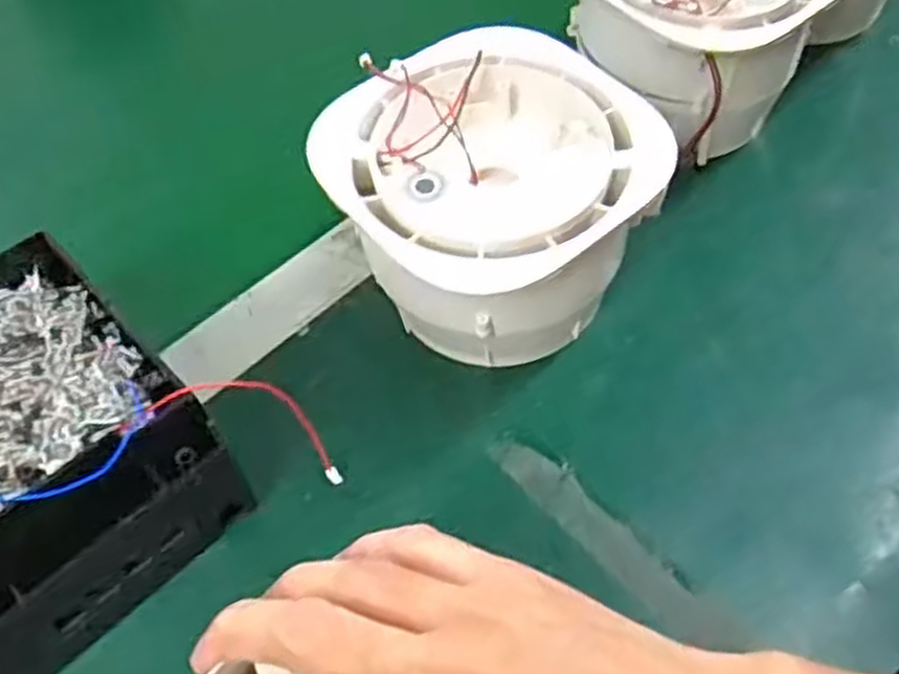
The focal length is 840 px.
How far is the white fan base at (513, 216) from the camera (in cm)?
40.7
